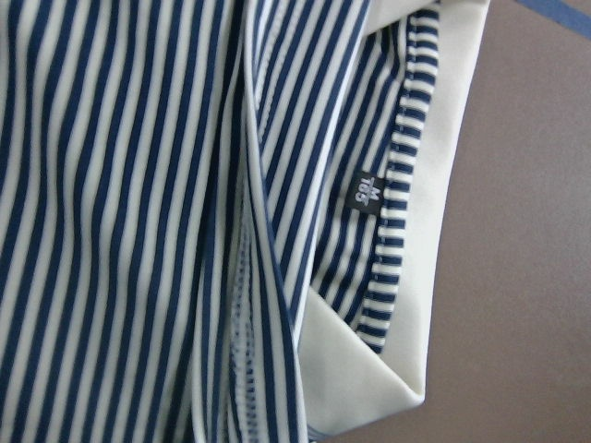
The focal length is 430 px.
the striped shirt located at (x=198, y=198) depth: 0.13 m
